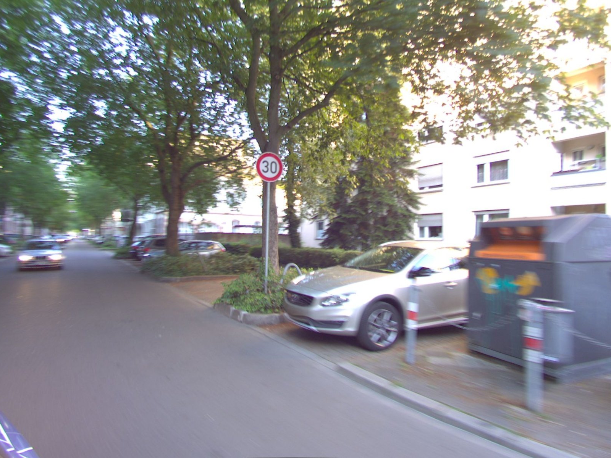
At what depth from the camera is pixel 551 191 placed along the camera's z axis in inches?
661

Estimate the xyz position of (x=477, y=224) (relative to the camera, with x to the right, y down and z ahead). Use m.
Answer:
(9.00, -0.22, 20.18)

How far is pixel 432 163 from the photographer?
73.1 ft

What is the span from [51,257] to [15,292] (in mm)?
8066

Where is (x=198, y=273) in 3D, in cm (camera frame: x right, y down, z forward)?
(-406, 165, 1427)

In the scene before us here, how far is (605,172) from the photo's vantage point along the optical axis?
1518 cm

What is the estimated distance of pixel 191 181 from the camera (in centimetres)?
1897

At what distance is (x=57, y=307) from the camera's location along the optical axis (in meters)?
8.17

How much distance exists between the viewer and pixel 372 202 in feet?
61.4

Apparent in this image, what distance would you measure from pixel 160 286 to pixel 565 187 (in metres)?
16.7

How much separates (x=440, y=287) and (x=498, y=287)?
1.26 m

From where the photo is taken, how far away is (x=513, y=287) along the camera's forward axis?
14.8ft

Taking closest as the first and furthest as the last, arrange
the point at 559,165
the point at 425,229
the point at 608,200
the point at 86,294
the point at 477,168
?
1. the point at 86,294
2. the point at 608,200
3. the point at 559,165
4. the point at 477,168
5. the point at 425,229

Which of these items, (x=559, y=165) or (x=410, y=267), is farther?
(x=559, y=165)

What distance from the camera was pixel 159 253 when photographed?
63.1 feet

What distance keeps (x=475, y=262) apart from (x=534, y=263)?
758 millimetres

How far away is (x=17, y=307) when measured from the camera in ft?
26.7

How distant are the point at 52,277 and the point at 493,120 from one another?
627 inches

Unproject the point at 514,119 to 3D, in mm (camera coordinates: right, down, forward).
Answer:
(3000, -1538, 5564)

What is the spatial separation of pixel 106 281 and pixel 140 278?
169cm

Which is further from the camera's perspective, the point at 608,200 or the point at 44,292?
the point at 608,200

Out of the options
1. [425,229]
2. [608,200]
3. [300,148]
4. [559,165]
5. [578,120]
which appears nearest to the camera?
[578,120]

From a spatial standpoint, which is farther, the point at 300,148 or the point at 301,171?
the point at 300,148
